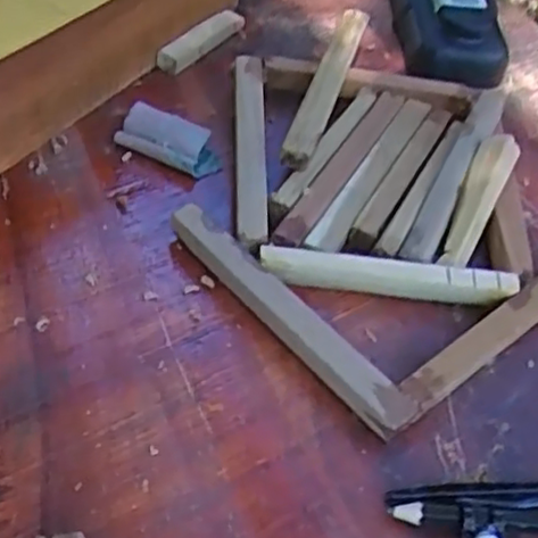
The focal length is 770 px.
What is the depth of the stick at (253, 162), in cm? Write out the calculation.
Edge pixels: (250, 56), (251, 248)
Real size ≈ 8.8 cm
Size in the image = sqrt((251 - 250)^2 + (248 - 56)^2) = 192 px
Distance = focal length * real size / size in the image = 770 * 8.8 / 192 = 35.3 cm
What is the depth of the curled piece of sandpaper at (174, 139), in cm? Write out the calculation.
Edge pixels: (123, 122), (221, 164)
Real size ≈ 5.0 cm
Size in the image = sqrt((221 - 123)^2 + (164 - 122)^2) = 107 px
Distance = focal length * real size / size in the image = 770 * 5.0 / 107 = 36.0 cm
